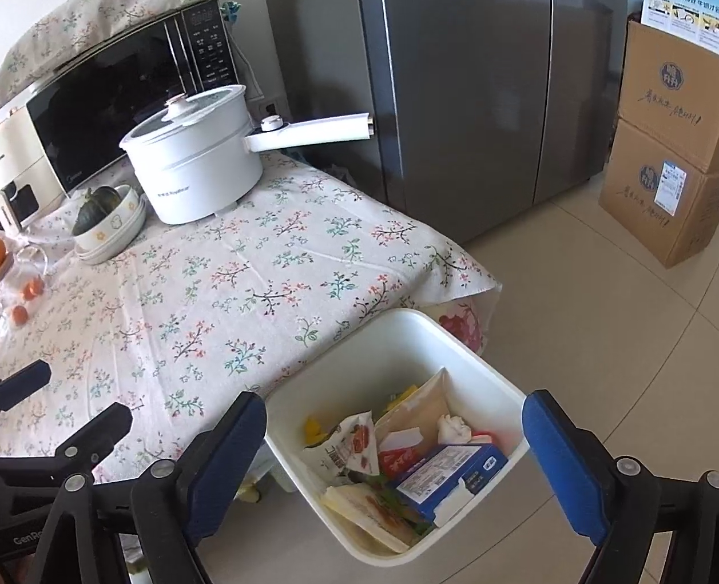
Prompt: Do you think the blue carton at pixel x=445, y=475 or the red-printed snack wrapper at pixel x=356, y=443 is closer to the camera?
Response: the blue carton

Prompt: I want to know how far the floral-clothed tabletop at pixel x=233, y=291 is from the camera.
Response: 41.3 cm

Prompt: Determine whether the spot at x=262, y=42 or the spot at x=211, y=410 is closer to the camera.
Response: the spot at x=211, y=410

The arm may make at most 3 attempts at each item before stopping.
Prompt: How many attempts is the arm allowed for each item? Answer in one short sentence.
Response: The arm is allowed at most 3 attempts for each item.

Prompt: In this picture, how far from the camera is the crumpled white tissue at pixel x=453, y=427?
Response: 42.2 cm

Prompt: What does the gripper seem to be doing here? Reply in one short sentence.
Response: The gripper seems to be positioned over a white bin of rubbish, perhaps to drop something in or handle what is inside.

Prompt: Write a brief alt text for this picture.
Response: Gripper above a white bin beside a table

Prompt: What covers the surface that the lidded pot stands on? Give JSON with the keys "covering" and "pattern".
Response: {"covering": "tablecloth", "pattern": "floral"}

